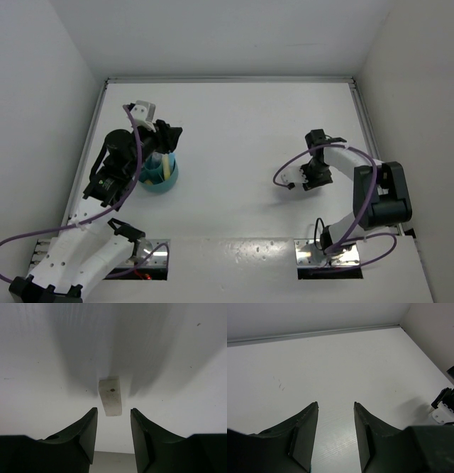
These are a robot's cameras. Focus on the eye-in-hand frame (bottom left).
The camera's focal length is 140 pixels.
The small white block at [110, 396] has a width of 2.1 cm.
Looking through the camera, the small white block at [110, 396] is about 14.2 cm away.
